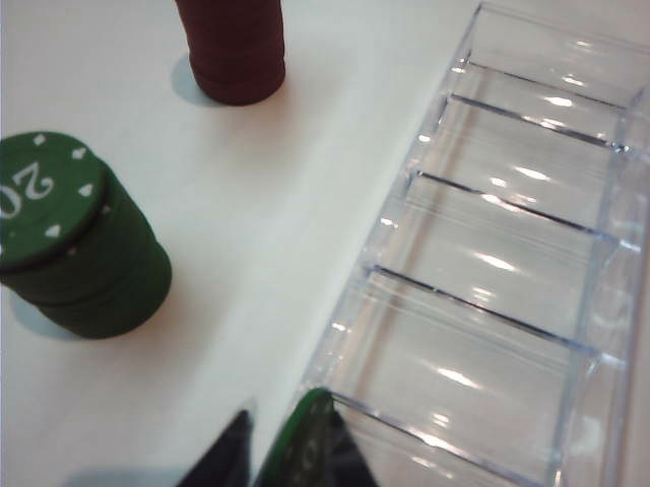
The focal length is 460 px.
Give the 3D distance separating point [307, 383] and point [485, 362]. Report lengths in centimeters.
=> 5.6 centimeters
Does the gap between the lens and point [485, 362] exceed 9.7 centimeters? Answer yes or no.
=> yes
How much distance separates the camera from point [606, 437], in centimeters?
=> 13.4 centimeters
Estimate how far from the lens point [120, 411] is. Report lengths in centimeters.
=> 13.7 centimeters
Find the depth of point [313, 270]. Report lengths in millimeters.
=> 159 millimeters
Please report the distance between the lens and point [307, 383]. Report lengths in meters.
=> 0.140 meters
